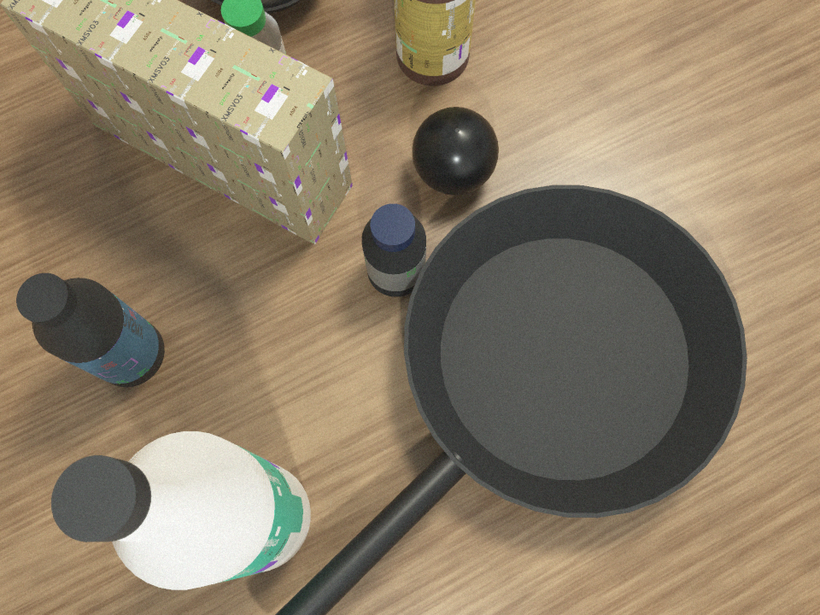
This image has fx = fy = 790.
<question>What depth would a depth sensor at the camera report for the spot at (669, 240)? [metres] Leave out the unit.</question>
<answer>0.589</answer>
<question>What's the camera's distance to the box near (200, 101)? [metres] Leave out the unit.</question>
<answer>0.485</answer>
<question>I want to know how far the spot at (383, 114) is from the camera. [metres] Leave out the unit.</question>
<answer>0.658</answer>
<question>Depth-wise, the spot at (458, 19) or the bottle near (185, 510): which comes first?</question>
<answer>bottle near (185, 510)</answer>
<question>depth from camera for the spot at (723, 337)
[metres] Leave out the unit.</question>
<answer>0.570</answer>
